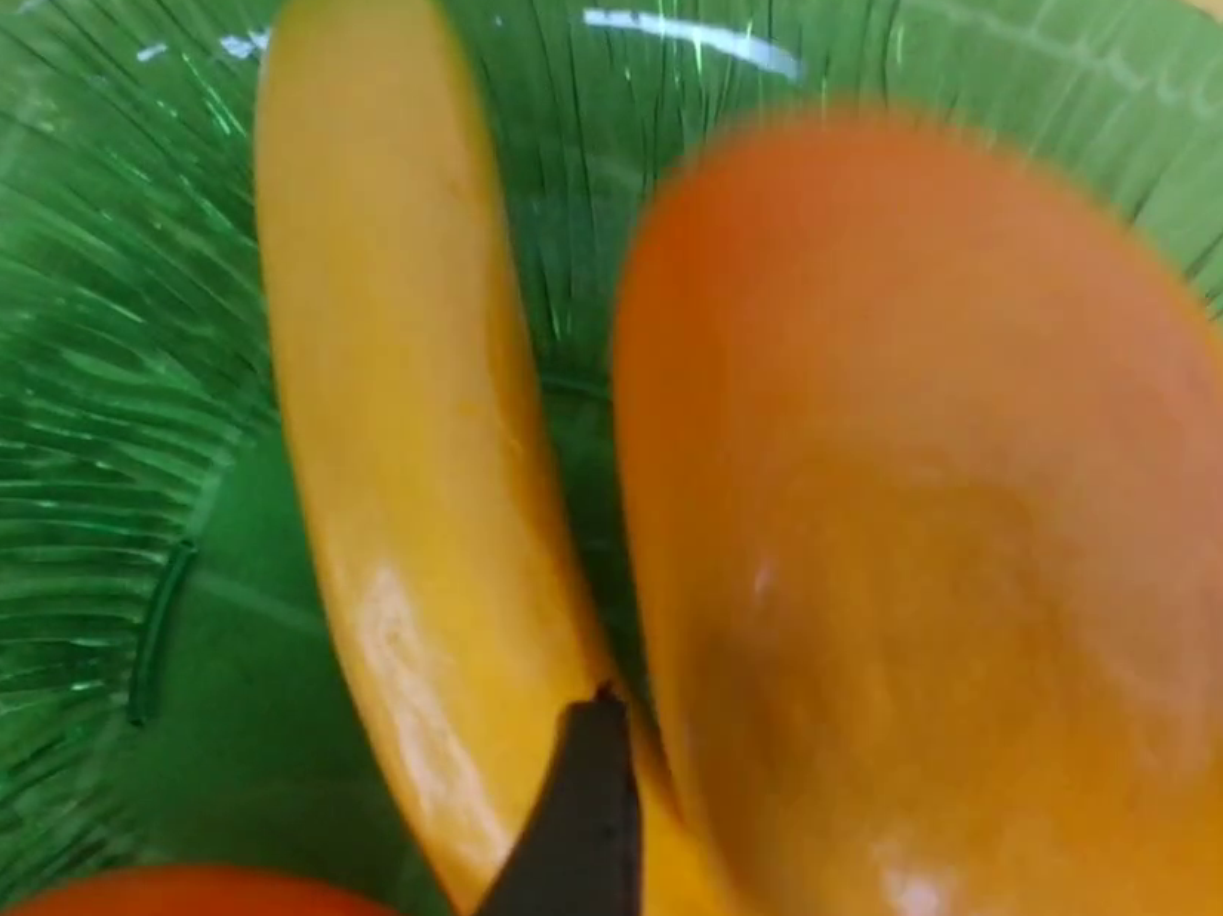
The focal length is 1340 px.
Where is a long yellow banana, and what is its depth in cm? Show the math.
Location: (467, 638)
Edge pixels: (290, 447), (537, 388)
Span in pixels = √((537 − 290)² + (447 − 388)²) = 254 px
True span ≈ 2.9 cm
Depth = focal length × true span ÷ span in pixels = 1340 × 2.9 ÷ 254 = 15.3 cm
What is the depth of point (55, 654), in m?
0.201
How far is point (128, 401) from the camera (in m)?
0.203
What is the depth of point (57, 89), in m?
0.186
